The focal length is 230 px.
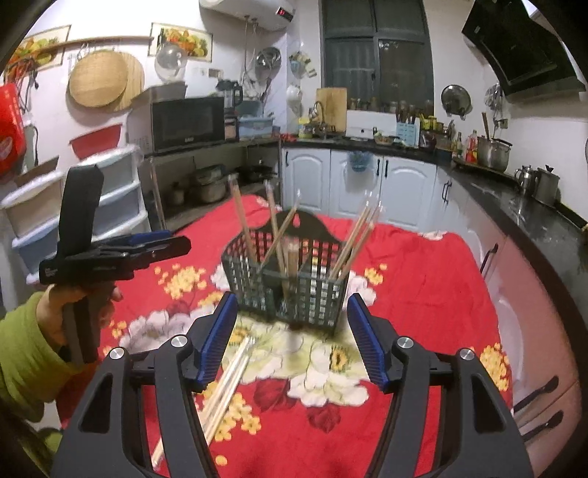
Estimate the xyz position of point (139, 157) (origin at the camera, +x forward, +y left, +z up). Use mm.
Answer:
(840, 728, 400)

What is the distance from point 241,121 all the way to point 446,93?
1.793 meters

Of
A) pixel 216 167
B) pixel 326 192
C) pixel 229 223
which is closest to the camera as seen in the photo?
pixel 229 223

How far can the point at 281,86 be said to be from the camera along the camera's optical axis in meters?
1.783

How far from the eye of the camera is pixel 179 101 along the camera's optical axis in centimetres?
83.2

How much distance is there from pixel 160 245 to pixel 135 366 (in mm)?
164

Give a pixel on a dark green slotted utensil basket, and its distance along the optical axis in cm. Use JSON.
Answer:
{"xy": [294, 291], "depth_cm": 29.7}

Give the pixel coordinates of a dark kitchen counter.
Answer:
[533, 221]

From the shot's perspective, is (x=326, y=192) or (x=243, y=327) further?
(x=326, y=192)

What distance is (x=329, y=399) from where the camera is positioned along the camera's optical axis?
0.219 meters

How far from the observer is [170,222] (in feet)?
3.523

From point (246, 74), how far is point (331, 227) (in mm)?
1868

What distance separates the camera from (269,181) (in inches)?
70.28

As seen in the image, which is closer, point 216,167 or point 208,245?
point 208,245

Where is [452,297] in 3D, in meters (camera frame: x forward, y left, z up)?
(0.341, -0.304, -0.106)

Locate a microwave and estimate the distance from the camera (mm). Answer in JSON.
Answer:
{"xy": [184, 123], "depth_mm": 901}

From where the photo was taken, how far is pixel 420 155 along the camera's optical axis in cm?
134.0

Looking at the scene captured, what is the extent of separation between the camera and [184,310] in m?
0.349

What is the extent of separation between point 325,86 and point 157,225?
2.081 meters

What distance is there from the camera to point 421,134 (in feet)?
5.348
